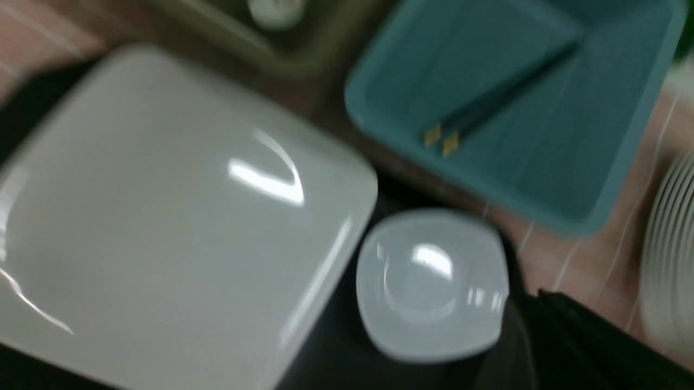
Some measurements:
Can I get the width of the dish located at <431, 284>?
122 millimeters
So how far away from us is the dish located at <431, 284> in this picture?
383 millimeters
